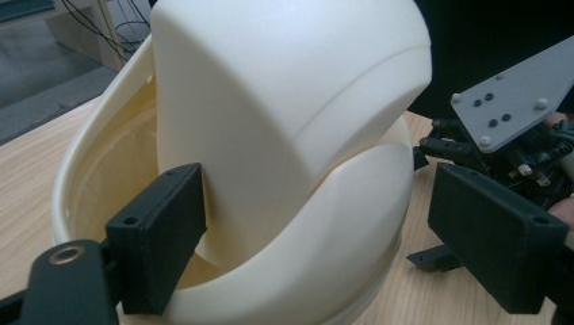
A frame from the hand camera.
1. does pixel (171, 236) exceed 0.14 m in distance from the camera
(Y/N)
N
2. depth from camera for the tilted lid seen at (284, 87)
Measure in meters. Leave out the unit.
0.067
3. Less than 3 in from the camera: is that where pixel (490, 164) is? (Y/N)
N
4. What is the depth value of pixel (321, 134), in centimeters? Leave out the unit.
6.1
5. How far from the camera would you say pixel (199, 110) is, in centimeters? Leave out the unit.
7.6
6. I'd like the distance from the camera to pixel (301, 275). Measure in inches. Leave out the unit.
2.7
